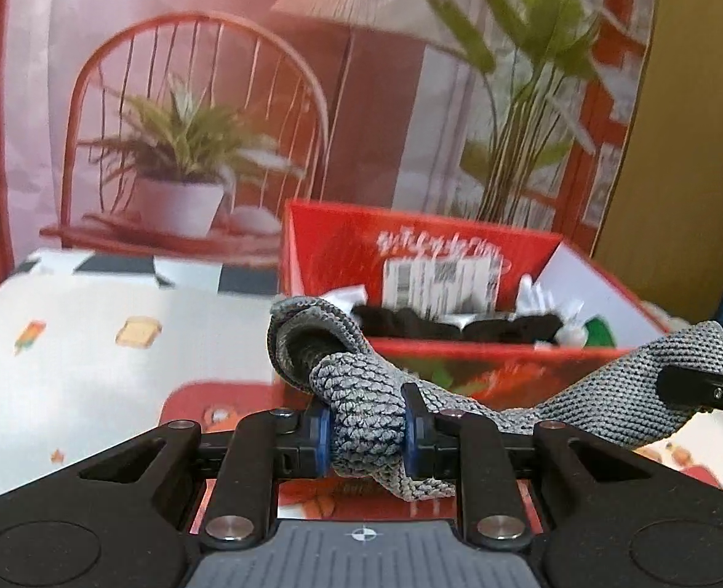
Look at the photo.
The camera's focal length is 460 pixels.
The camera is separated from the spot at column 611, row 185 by 686 mm.
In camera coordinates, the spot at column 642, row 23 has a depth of 536 mm.
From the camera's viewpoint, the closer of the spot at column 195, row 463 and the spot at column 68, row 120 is the spot at column 195, row 463.
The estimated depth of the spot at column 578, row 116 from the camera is 629 mm.
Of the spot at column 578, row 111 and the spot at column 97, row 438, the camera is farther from the spot at column 578, row 111.
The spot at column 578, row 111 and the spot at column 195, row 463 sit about 733 mm from each other.
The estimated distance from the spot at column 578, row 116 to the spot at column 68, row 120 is 797 mm.
